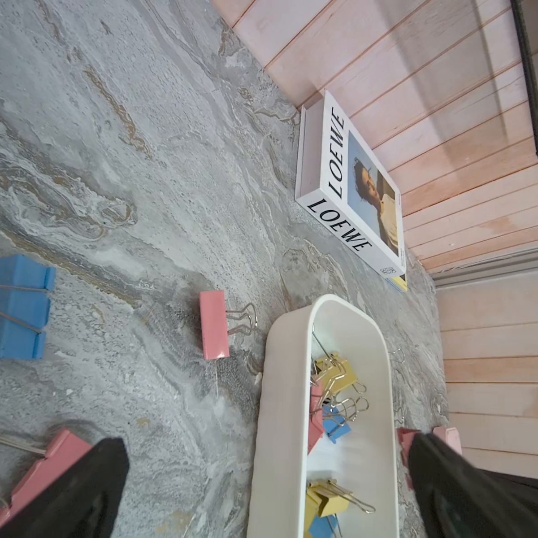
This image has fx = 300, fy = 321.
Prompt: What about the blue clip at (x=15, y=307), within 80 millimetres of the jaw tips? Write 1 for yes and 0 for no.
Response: 0

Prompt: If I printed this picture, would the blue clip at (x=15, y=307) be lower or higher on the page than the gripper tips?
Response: higher

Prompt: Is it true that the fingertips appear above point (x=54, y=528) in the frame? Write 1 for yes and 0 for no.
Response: 1

